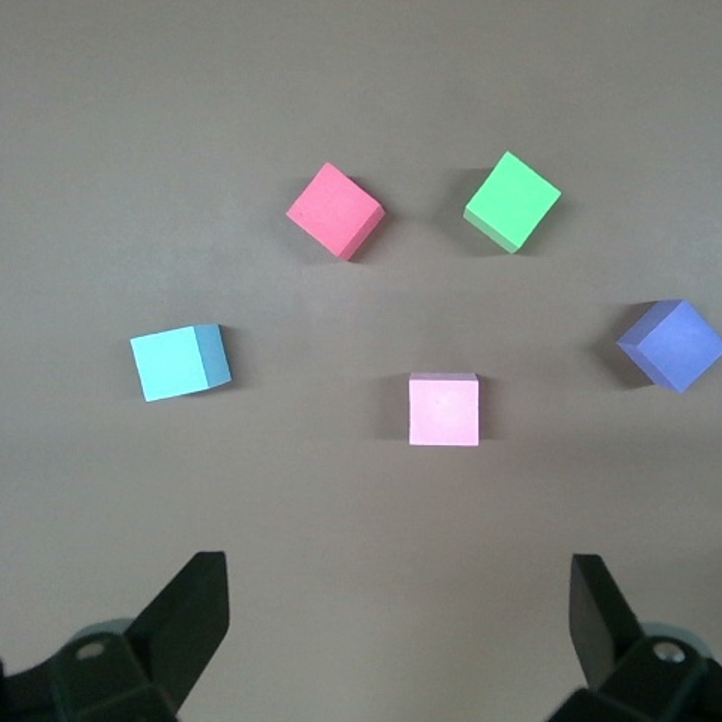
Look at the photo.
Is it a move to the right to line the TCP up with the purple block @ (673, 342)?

yes

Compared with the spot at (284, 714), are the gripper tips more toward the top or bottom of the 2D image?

top

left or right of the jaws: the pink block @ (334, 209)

left

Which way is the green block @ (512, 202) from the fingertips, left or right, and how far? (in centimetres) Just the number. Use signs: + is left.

-7.7

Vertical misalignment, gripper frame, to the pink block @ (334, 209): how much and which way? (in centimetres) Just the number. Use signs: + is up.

16.9

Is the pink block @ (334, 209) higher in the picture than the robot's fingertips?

yes

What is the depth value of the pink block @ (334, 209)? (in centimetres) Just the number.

51.0

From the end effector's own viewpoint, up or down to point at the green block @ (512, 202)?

up

